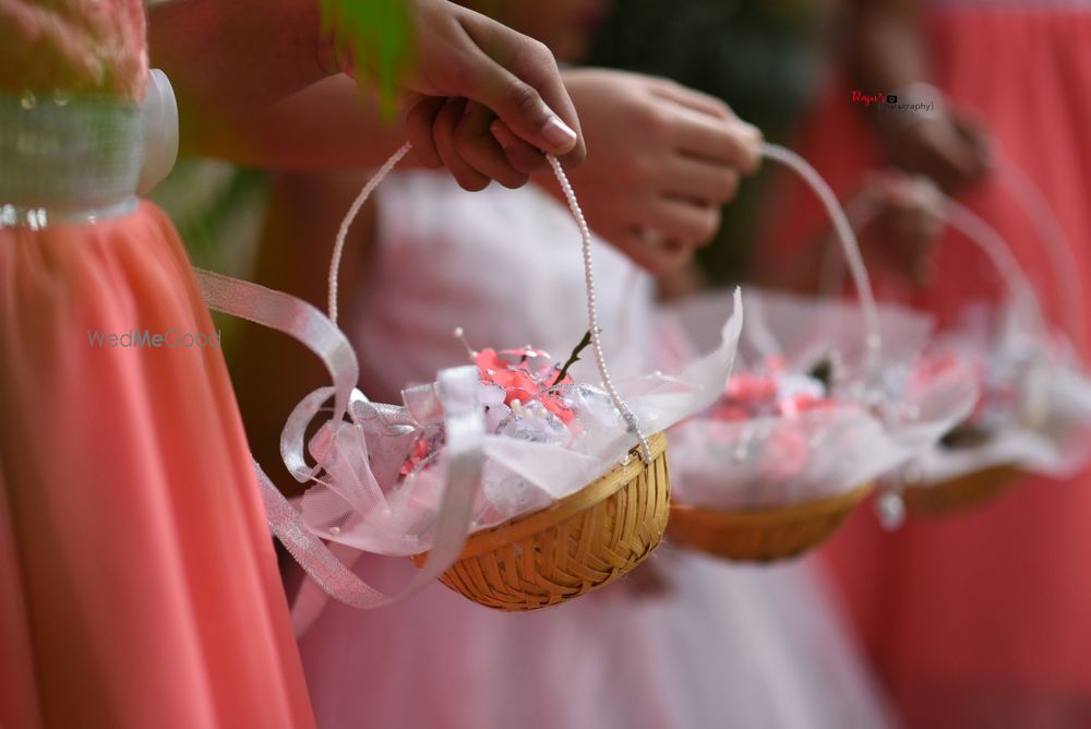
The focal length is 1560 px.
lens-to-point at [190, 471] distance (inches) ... 29.2
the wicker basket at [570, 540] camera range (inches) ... 29.4
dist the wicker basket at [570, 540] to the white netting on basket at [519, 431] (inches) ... 2.3
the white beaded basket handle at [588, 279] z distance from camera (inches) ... 30.3
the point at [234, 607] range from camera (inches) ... 29.2
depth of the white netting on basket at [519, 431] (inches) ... 29.5
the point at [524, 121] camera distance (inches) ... 29.2
